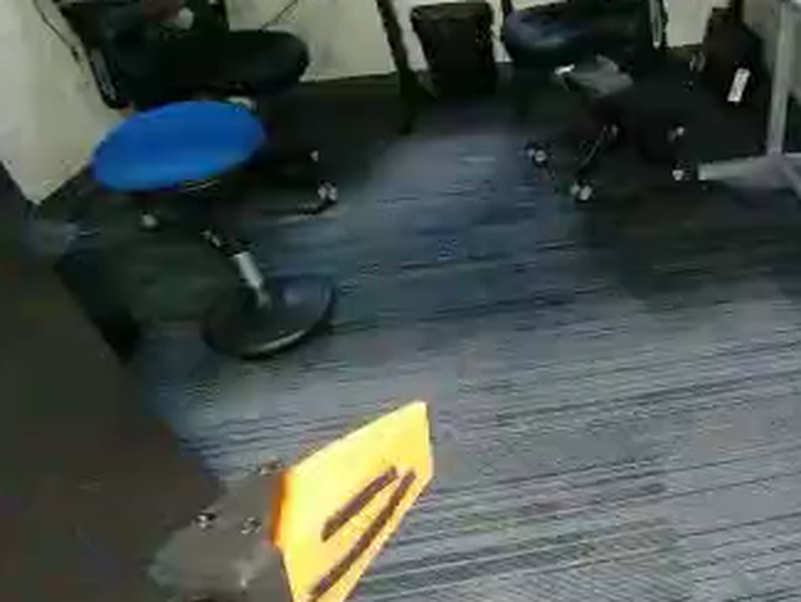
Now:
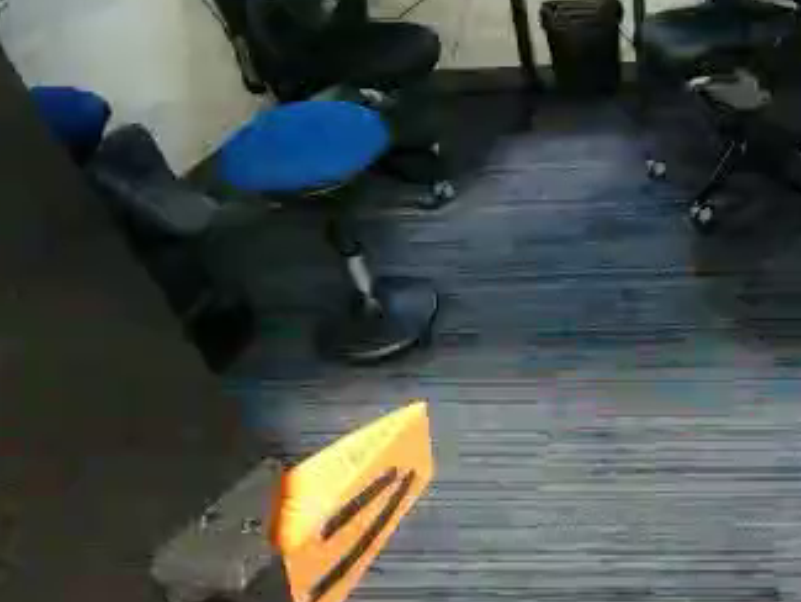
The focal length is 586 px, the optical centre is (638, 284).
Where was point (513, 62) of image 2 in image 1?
[388, 68]
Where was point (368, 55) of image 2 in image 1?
[233, 63]
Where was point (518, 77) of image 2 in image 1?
[395, 84]
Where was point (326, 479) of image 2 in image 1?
on the gripper
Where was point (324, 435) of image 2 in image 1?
[229, 425]
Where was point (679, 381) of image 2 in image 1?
[569, 334]
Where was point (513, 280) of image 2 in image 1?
[407, 267]
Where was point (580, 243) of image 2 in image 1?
[469, 228]
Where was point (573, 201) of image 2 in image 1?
[459, 192]
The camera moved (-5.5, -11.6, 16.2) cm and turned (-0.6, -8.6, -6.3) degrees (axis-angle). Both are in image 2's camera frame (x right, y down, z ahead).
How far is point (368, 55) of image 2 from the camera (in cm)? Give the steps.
Match in image 1: (233, 63)
Lens distortion: small
Corrected for the turn = (233, 63) rotated by (0.6, 8.6, 6.3) degrees = (374, 39)
Parallax in y = 39 - 55 = -16 px
Pixels from centre = 39 - 284 = -245 px
Depth = (focal length * move down - pixels from centre * move ahead) / parallax = (586 * (-11.6) - (-245) * 16.2) / (-16) = (-6797.6 - (-3969)) / (-16) = -2828.6 / (-16) = 176.8 cm
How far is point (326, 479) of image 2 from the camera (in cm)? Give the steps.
Match in image 1: it moves with the camera, so can't triangulate
Depth ~ 13.8 cm
